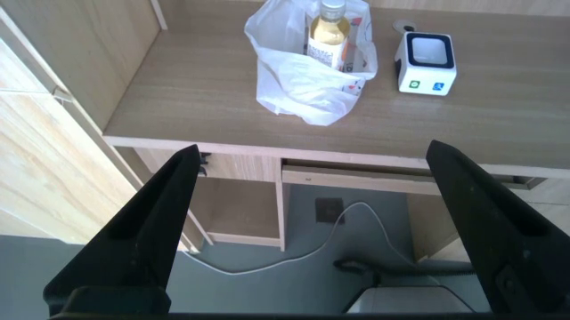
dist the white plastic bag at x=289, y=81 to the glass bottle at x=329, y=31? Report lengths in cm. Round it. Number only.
10

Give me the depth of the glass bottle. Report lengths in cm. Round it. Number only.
47

